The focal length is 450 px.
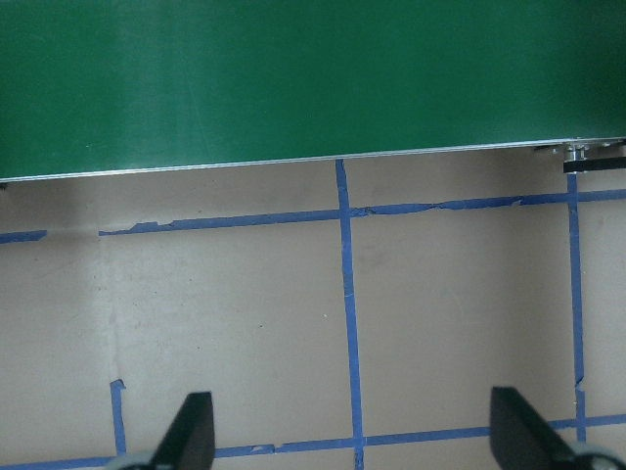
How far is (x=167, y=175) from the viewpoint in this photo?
1.504 ft

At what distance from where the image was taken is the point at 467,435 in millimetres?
481

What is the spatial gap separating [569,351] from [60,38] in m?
0.573

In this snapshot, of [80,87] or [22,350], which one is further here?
[22,350]

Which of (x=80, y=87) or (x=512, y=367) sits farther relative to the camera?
(x=512, y=367)

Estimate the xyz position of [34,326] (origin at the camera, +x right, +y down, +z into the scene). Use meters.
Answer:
(-0.289, 0.094, 0.462)

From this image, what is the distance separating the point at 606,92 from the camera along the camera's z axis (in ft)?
1.307

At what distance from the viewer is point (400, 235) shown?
46.9cm

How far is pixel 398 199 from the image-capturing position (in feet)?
1.532

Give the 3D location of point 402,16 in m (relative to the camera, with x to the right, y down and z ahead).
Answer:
(0.074, -0.187, 0.388)

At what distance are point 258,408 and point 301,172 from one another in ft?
0.818

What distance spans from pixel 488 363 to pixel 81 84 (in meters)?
0.472

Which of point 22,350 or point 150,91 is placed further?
point 22,350

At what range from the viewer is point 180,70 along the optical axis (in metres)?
0.383

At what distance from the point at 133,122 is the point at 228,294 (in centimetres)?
18.8

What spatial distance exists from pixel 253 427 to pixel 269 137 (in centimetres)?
29.8

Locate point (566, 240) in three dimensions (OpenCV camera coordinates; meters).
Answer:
(0.262, 0.006, 0.475)

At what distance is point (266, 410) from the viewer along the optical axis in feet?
1.552

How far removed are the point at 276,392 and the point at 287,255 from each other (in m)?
0.144

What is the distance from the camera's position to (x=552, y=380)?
0.481 metres

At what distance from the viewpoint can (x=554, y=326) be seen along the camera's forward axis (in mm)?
478
